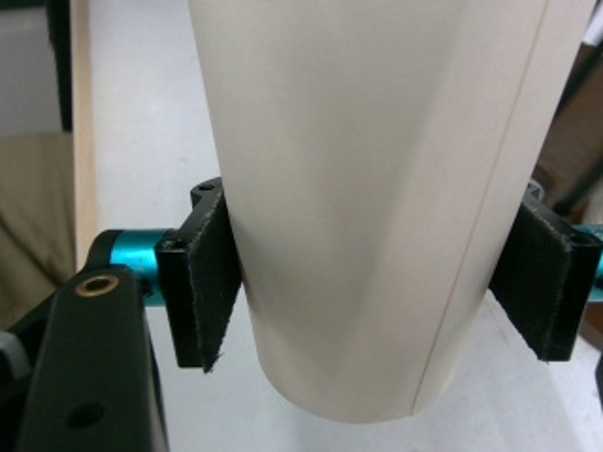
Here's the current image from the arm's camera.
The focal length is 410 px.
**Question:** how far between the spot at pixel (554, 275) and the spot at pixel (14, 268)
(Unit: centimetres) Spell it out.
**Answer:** Thirty-three centimetres

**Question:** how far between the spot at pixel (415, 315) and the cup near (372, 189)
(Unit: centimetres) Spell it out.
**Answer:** Three centimetres

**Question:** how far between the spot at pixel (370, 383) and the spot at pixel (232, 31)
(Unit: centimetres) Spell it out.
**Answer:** Seven centimetres

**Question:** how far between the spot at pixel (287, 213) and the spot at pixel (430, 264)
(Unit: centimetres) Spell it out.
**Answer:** Three centimetres

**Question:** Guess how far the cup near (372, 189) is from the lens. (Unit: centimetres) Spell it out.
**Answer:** Six centimetres

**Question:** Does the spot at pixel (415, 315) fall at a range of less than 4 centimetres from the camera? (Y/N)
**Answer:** N

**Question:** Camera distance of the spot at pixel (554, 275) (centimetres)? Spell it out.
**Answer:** Seven centimetres

